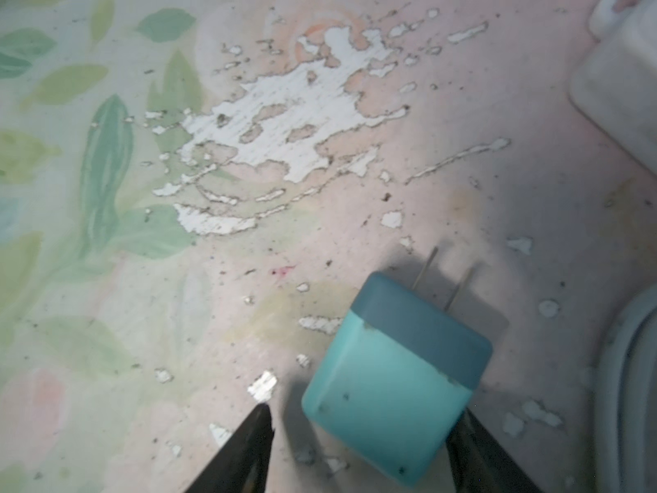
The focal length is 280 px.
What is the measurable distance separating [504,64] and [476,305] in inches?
3.47

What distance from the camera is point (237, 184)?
11.8 cm

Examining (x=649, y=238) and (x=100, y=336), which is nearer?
(x=649, y=238)

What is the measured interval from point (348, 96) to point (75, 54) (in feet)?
0.417

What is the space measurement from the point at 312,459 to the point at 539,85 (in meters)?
0.157

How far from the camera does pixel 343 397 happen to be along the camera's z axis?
0.077m

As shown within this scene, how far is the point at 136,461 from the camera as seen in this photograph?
0.368ft

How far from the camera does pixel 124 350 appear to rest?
0.118 meters

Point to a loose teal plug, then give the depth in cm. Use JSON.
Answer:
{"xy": [397, 375], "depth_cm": 7.5}

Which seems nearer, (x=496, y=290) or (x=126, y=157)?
(x=496, y=290)

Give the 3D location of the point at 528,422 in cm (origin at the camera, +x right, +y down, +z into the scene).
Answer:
(7.0, 5.7, 8.9)

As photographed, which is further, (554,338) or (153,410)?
(153,410)

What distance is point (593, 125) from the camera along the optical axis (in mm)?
97

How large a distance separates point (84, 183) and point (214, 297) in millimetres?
77

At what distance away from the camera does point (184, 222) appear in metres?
0.120

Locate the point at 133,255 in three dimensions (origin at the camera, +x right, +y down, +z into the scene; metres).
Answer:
(-0.080, 0.004, 0.122)

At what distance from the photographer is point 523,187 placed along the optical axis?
0.098 m

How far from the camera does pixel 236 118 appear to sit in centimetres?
12.1
